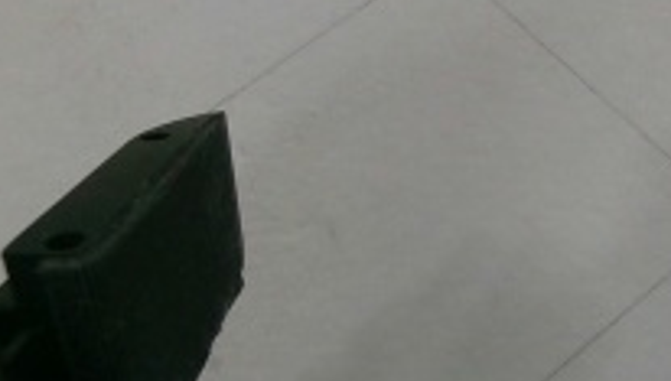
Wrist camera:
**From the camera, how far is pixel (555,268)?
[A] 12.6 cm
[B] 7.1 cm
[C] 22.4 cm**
[A] 12.6 cm

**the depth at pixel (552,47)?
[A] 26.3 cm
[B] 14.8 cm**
[B] 14.8 cm

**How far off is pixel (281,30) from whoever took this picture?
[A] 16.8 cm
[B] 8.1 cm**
[A] 16.8 cm

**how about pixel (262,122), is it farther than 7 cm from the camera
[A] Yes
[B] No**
[A] Yes

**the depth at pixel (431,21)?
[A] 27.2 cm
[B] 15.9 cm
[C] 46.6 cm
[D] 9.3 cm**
[B] 15.9 cm

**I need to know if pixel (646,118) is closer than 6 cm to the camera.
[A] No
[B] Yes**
[A] No

